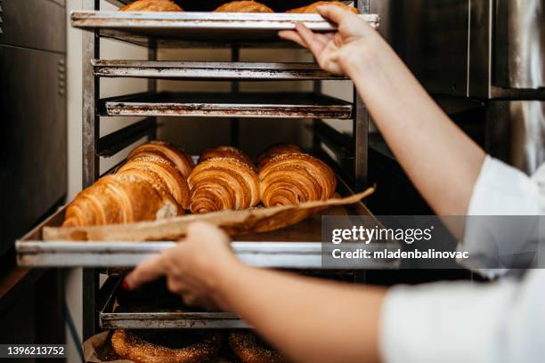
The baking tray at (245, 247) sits 0.924 meters from the camera.
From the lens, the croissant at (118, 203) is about 0.997 meters away.
